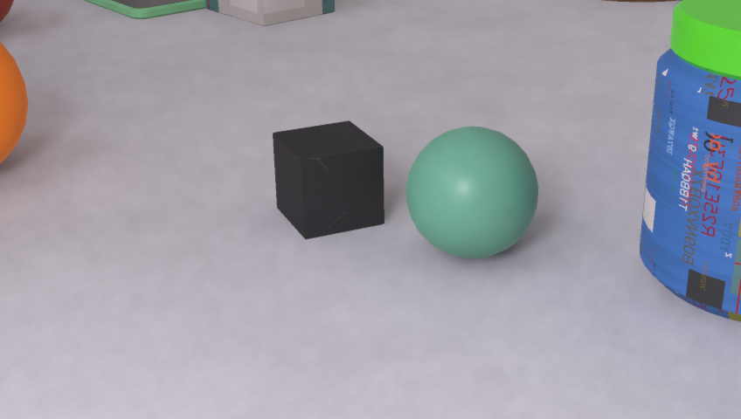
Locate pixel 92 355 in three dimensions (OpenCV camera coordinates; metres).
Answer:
(-0.089, 0.047, 0.333)

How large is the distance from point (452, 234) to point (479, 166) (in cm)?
2.6

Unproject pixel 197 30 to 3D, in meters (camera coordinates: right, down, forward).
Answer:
(-0.122, -0.126, 0.728)

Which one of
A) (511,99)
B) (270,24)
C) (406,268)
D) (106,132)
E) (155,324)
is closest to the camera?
(155,324)

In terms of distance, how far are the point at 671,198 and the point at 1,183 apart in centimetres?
29.5

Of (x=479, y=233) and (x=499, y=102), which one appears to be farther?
(x=499, y=102)

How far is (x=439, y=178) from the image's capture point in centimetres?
36.7

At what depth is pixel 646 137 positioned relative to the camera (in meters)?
0.511

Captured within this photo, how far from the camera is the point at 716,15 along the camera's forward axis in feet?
1.092

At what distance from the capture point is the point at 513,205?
0.367m

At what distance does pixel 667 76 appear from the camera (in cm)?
34.0

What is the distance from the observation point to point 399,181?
0.464 metres

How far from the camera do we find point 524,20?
0.737 metres

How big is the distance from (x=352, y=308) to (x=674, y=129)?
12.3 cm

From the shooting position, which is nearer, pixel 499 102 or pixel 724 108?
pixel 724 108

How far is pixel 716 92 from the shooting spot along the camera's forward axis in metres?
0.320

